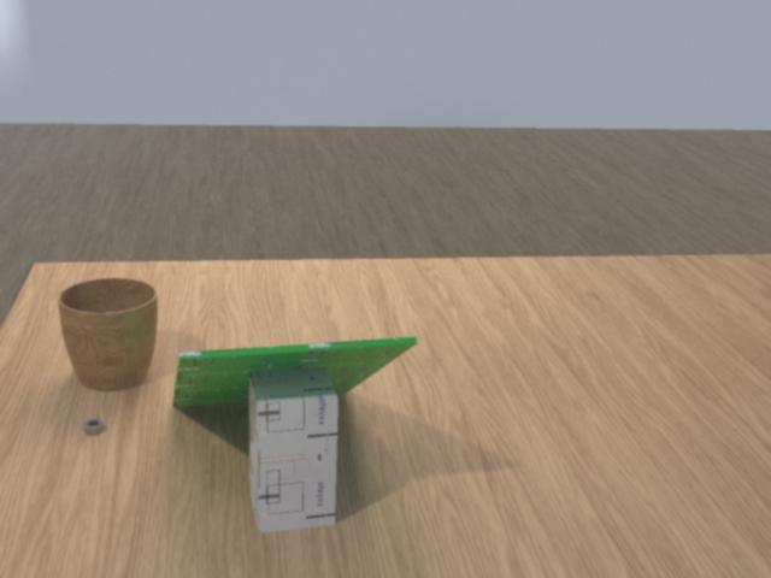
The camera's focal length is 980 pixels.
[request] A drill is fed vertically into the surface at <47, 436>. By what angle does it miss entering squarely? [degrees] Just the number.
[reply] 0
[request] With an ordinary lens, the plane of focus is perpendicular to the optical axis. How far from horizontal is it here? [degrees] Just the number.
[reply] 68
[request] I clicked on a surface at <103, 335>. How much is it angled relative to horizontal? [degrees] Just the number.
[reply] 87
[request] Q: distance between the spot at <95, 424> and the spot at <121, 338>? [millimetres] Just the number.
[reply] 70
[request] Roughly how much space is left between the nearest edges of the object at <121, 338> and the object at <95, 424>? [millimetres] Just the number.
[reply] 51
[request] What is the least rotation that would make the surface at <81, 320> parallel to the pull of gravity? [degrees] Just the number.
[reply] 1
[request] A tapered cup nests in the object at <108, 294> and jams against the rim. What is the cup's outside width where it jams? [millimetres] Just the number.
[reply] 72
